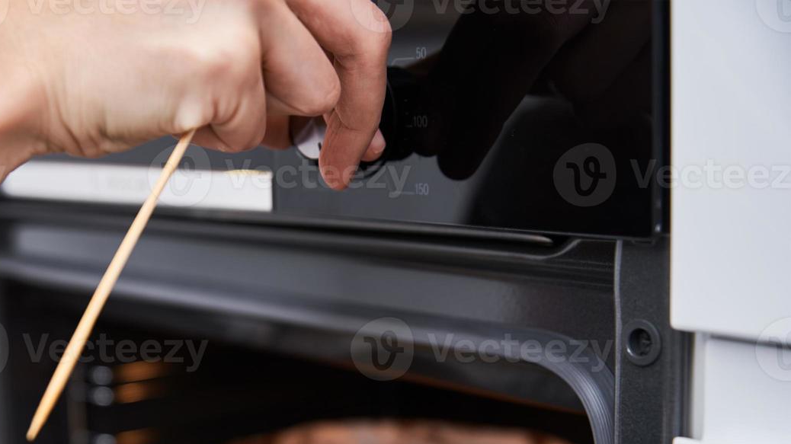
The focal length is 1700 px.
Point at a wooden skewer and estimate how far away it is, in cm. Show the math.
Pixel: (104, 293)
Opposite edges: (28, 438), (193, 129)
Apparent size = √((193 − 28)² + (438 − 129)²) = 350 px
Actual size ≈ 14.1 cm
Depth = focal length × actual size / apparent size = 1700 × 14.1 / 350 = 68.5 cm
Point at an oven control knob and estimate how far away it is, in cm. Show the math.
Pixel: (389, 122)
Opposite edges: (298, 151), (421, 105)
Apparent size = √((421 − 298)² + (151 − 105)²) = 131 px
Actual size ≈ 5.9 cm
Depth = focal length × actual size / apparent size = 1700 × 5.9 / 131 = 76.6 cm
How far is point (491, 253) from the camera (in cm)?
77.7
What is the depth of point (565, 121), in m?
0.696
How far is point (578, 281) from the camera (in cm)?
74.5
